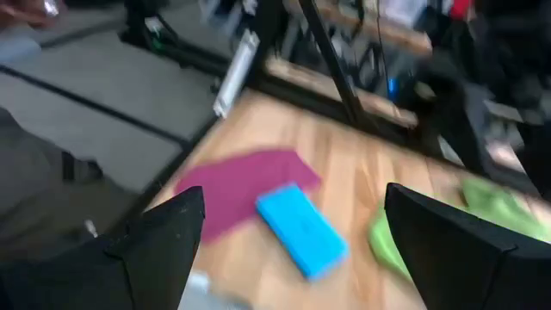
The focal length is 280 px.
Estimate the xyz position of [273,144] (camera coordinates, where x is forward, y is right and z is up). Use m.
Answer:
(0.450, -0.002, 0.015)

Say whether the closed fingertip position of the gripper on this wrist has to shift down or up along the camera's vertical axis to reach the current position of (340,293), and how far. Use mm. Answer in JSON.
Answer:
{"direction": "down", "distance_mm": 129}

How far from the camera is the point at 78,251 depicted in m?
0.060

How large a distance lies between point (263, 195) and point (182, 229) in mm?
281

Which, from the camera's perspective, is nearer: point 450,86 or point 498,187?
point 450,86

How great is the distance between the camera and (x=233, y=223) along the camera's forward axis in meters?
0.320

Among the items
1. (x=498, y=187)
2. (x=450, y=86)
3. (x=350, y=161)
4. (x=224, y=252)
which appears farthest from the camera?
(x=498, y=187)

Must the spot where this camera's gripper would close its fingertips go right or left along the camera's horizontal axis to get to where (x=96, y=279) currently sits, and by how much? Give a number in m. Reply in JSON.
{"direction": "left", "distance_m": 0.042}

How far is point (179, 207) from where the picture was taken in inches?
3.32

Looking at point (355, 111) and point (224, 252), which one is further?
point (355, 111)

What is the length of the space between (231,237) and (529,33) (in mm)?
345

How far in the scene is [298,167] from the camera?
421 millimetres

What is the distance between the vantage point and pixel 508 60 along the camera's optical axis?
0.255 metres

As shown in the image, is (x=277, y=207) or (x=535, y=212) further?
(x=535, y=212)

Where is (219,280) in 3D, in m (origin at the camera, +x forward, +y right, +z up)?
(0.271, -0.054, -0.123)

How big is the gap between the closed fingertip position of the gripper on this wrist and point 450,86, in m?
0.220

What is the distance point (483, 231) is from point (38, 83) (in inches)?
86.99

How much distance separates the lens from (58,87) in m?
1.681

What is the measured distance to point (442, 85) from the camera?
10.08 inches

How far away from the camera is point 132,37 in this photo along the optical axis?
55.7cm

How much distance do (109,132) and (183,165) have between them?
140.1 centimetres

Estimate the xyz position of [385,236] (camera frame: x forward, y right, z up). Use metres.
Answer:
(0.358, 0.142, -0.106)

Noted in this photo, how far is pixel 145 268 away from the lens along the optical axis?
0.064 meters

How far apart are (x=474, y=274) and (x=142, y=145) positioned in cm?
162.9

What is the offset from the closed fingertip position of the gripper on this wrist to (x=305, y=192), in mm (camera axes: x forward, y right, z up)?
(280, 32, -35)

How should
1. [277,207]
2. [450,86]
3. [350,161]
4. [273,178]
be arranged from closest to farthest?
1. [450,86]
2. [277,207]
3. [273,178]
4. [350,161]
